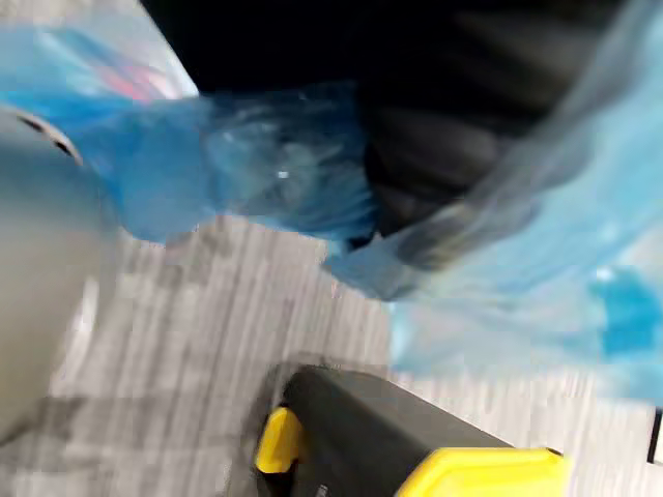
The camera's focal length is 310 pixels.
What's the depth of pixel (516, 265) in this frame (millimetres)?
118 mm
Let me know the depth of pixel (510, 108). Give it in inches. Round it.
2 in
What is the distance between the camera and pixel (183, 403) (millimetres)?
589 mm
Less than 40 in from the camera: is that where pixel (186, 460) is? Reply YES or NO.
YES
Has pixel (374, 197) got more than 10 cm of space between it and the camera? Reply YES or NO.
NO
